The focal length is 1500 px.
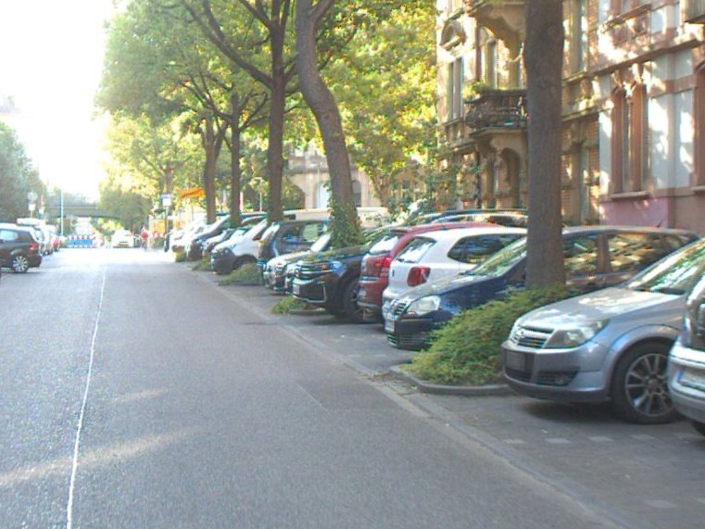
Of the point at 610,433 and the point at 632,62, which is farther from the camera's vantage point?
the point at 632,62

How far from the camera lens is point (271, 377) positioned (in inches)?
615

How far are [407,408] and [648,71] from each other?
20.0 metres

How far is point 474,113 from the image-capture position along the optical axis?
4223cm

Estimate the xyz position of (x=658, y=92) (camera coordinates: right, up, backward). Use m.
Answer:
(6.20, 3.36, -31.09)

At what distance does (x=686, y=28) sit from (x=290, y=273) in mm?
9038

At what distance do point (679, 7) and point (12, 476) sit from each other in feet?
77.8

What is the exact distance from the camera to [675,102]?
101 feet

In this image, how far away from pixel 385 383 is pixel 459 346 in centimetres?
92

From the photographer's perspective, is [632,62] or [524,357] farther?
[632,62]

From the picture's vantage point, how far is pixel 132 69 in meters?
48.9

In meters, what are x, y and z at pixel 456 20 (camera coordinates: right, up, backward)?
(3.33, 7.53, -48.82)

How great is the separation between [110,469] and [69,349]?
9496mm

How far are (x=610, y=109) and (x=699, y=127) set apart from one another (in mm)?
4802

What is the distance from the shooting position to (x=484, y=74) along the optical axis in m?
45.8

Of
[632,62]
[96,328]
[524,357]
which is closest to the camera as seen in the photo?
[524,357]

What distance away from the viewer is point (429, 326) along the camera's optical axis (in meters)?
16.6

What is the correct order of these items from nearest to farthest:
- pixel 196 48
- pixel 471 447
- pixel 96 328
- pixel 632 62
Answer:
pixel 471 447
pixel 96 328
pixel 632 62
pixel 196 48

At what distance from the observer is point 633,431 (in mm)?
11521

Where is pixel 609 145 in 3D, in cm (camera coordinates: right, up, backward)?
(574, 255, -3422)

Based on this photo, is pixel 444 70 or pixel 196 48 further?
pixel 444 70

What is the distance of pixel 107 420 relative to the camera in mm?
12118

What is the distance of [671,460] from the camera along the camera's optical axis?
1012 cm
